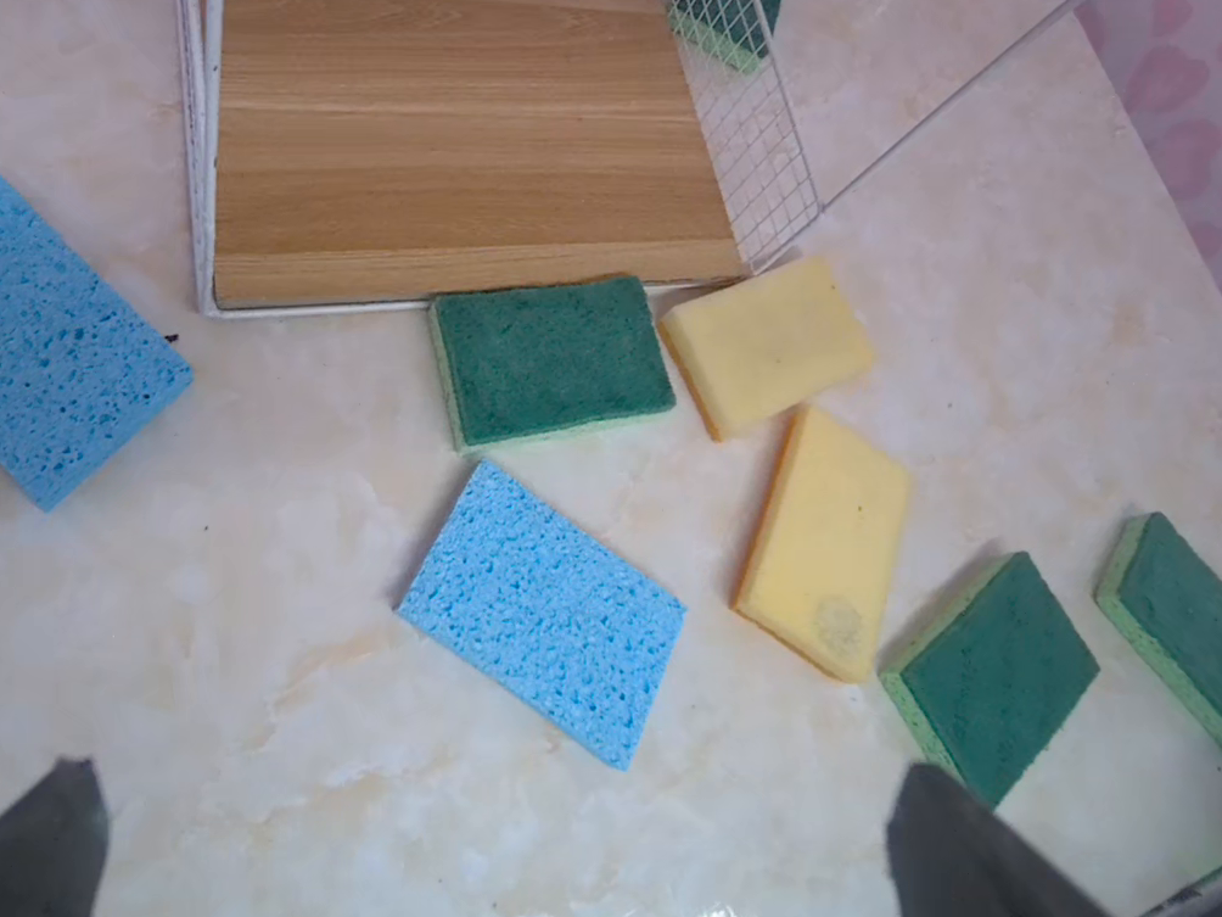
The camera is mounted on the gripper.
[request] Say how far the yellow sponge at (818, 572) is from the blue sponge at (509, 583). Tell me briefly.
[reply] Roughly 0.161m.
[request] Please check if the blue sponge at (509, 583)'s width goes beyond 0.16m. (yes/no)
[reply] no
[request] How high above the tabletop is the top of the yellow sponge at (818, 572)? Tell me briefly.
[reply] Its top is 0.021m up.
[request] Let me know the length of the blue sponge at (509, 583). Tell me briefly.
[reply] Somewhere around 0.117m.
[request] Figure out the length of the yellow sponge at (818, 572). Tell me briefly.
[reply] Around 0.115m long.
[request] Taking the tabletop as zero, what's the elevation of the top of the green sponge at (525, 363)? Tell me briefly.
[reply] It reaches 0.020m.
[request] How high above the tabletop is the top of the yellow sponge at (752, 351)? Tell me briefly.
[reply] Its top is 0.020m up.
